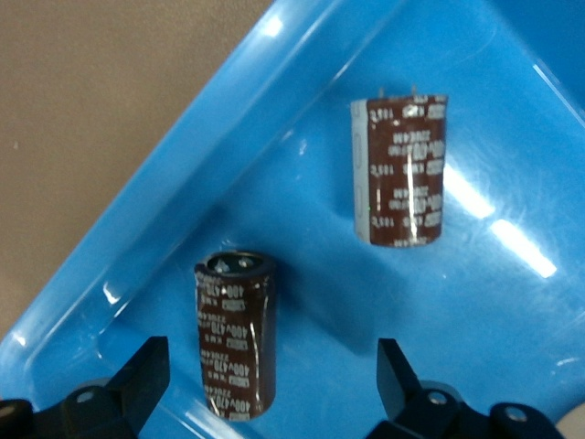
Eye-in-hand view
**Question:** How big is the sideways gap from the hand to the dark brown capacitor at pixel (236, 294), and which way (cm)? Answer in a sentence.
**Answer:** The sideways correction needed to align the end effector with the dark brown capacitor at pixel (236, 294) is 1.0 cm to the left.

**Question:** Can you see if the blue tray at pixel (482, 305) is left of the fingertips? Yes or no?
**Answer:** no

**Question:** In the gripper frame, how far must I translate up or down so I'm aligned with the blue tray at pixel (482, 305) (cm)? Answer in a sentence.
**Answer:** To line the gripper up with the blue tray at pixel (482, 305) in its own frame, it must move 3.0 cm up.

**Question:** please estimate depth for the blue tray at pixel (482, 305)
Answer in cm. Answer in a sentence.
**Answer:** The camera sees the blue tray at pixel (482, 305) at a depth of 14.6 cm.

